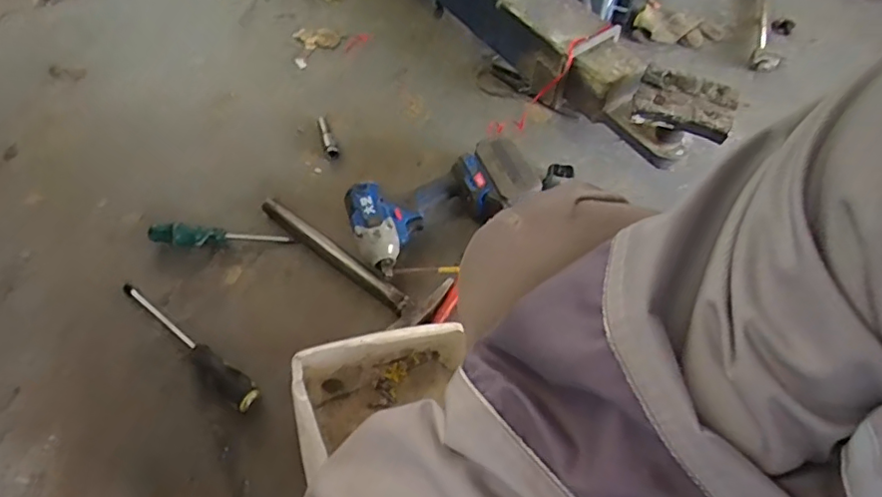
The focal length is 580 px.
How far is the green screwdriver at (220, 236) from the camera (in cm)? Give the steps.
Edge pixels: (150, 226), (287, 243)
Physical size parallel to the image plane: about 19.0 cm
Size in pixels = sqrt((287 - 150)^2 + (243 - 226)^2) = 138 px
Depth = focal length * physical size / size in pixels = 580 * 19.0 / 138 = 79.9 cm
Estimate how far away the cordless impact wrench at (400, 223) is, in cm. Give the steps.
Edge pixels: (355, 244), (518, 149)
Physical size parallel to the image plane: about 26.2 cm
Size in pixels = sqrt((518 - 355)^2 + (244 - 149)^2) = 189 px
Depth = focal length * physical size / size in pixels = 580 * 26.2 / 189 = 80.4 cm
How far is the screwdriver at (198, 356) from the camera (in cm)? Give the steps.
Edge pixels: (123, 289), (257, 397)
Physical size parallel to the image plane: about 21.3 cm
Size in pixels = sqrt((257 - 123)^2 + (397 - 289)^2) = 172 px
Depth = focal length * physical size / size in pixels = 580 * 21.3 / 172 = 71.8 cm
